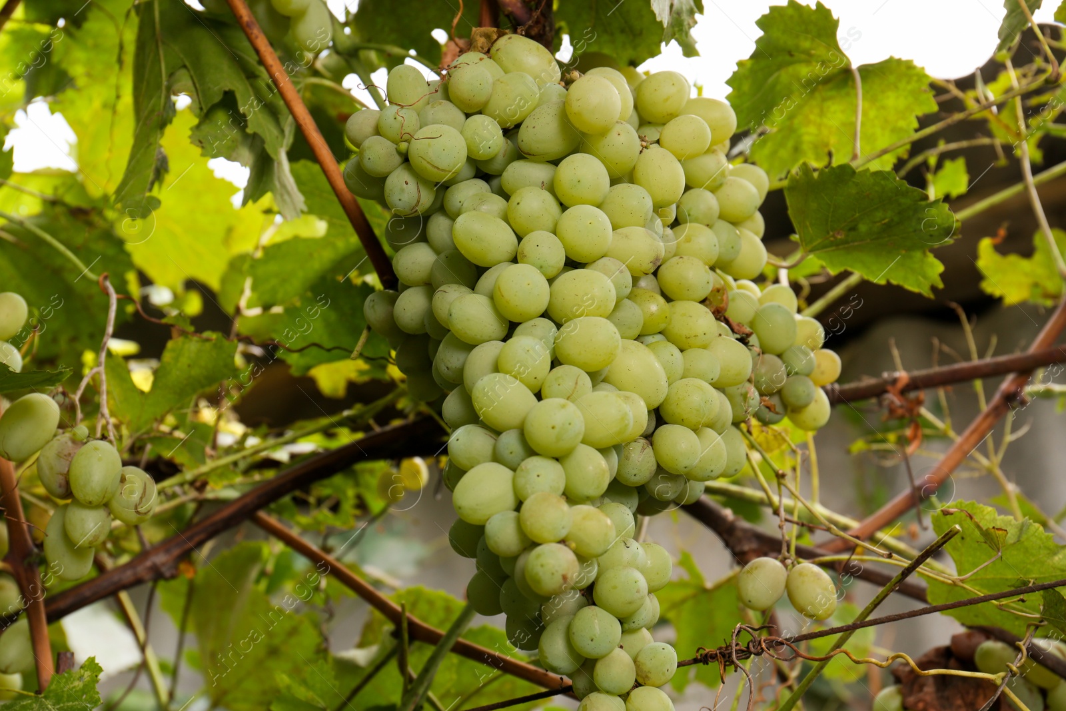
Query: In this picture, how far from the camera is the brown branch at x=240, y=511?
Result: Around 457 millimetres.
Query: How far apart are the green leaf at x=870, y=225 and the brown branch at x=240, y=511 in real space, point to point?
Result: Around 298 millimetres.
